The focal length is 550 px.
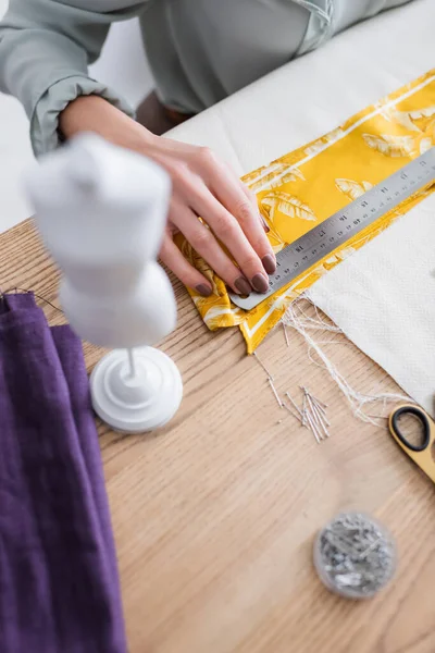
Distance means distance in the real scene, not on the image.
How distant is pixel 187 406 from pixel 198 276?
130 millimetres

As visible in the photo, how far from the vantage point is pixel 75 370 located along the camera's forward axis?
48cm

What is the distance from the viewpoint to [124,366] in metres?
0.48

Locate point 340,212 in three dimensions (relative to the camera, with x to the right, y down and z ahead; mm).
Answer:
(138, -127, 615)

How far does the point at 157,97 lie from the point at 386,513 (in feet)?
2.74

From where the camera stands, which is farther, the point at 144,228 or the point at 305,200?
the point at 305,200

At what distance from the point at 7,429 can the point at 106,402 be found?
8 centimetres

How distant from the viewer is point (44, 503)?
1.36 feet

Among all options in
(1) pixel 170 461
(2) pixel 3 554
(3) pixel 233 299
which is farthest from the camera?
(3) pixel 233 299

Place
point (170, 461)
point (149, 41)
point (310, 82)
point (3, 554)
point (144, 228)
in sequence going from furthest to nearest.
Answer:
point (149, 41)
point (310, 82)
point (170, 461)
point (3, 554)
point (144, 228)

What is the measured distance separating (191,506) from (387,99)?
0.58 meters

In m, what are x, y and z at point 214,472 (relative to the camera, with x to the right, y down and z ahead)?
(0.00, 0.12, 0.46)

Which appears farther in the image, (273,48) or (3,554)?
(273,48)

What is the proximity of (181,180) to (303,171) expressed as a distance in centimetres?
17

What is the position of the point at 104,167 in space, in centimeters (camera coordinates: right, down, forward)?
(-5, -7, 26)

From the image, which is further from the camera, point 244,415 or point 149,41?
point 149,41

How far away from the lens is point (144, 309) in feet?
1.10

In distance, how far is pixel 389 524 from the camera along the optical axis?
445 millimetres

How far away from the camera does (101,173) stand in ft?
0.83

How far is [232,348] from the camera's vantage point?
1.71 feet

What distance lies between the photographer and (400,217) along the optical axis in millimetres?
620

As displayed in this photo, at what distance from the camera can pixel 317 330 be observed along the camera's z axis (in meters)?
0.54

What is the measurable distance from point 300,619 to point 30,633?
0.62 ft
